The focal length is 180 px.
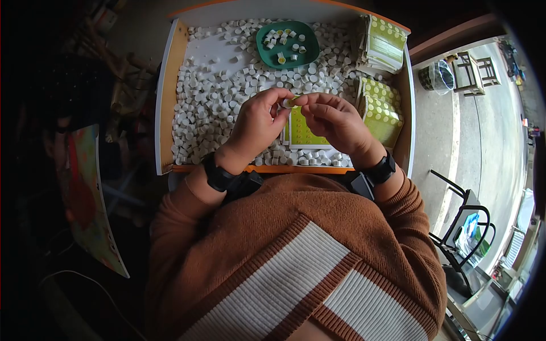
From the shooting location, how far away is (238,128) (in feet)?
0.791

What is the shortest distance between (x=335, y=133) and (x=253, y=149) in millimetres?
126

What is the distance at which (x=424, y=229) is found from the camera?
0.221m

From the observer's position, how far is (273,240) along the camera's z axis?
19.1cm

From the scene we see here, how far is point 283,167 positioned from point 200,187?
0.181 m

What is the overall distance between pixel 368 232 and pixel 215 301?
0.195 m

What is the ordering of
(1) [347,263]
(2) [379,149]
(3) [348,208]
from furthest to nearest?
1. (2) [379,149]
2. (3) [348,208]
3. (1) [347,263]

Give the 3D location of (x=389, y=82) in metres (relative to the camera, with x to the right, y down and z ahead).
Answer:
(0.281, -0.240, 0.339)

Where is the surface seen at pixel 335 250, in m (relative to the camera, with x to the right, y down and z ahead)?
(0.063, 0.085, 0.179)

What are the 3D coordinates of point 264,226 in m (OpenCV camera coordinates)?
(-0.019, 0.062, 0.207)

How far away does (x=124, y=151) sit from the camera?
0.721m

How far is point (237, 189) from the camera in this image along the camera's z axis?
286 mm

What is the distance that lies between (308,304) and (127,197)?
102.3 cm

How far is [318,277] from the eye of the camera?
149 millimetres

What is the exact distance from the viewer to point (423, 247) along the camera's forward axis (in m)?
0.178

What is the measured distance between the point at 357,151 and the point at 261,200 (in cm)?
16.5

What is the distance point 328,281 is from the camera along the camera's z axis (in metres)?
0.145

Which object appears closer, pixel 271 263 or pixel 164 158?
pixel 271 263

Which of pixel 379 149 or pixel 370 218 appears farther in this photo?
pixel 379 149

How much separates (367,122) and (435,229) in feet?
5.323

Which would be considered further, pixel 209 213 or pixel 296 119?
pixel 296 119

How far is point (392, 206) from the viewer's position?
265 mm

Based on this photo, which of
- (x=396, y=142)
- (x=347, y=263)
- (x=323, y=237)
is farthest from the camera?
(x=396, y=142)
